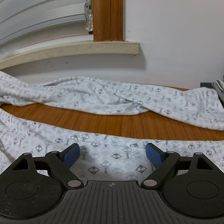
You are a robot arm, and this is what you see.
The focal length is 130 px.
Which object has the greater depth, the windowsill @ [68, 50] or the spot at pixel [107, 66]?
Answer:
the spot at pixel [107, 66]
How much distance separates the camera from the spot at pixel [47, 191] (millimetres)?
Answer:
approx. 44 mm
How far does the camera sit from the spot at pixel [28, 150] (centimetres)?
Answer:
approx. 13.0 cm
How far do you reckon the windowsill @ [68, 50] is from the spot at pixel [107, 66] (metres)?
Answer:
approx. 0.111 m
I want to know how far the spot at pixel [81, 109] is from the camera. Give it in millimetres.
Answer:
approx. 223 mm
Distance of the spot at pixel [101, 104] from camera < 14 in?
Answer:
yes
